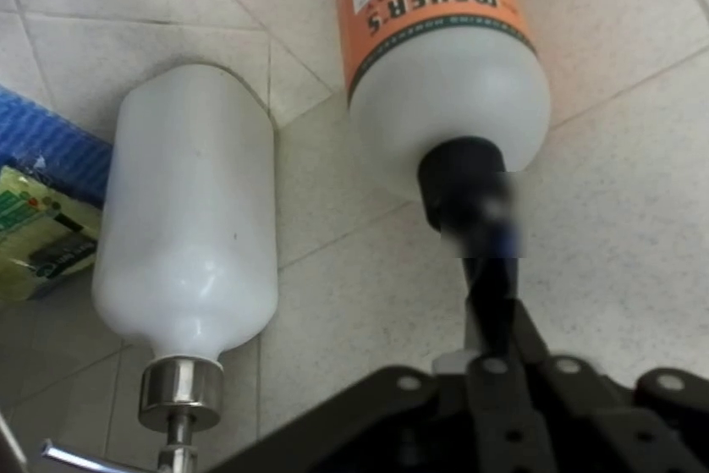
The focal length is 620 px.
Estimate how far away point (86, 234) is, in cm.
36.1
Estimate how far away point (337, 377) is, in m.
0.25
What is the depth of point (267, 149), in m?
0.32
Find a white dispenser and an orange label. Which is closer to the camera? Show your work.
White dispenser: pixel (188, 212), depth ≈ 25.2 cm
Orange label: pixel (437, 6), depth ≈ 19.0 cm
Comparison: 19.0 < 25.2
Closer: orange label
